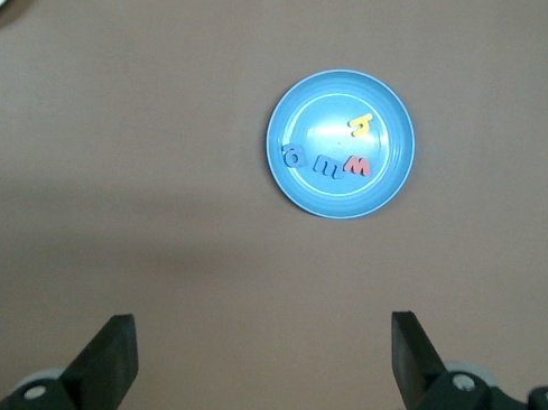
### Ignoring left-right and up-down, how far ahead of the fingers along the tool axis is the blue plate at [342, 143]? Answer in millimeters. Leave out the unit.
434

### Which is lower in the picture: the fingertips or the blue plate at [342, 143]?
the fingertips

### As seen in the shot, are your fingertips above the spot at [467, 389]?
yes

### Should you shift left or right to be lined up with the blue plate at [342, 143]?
right

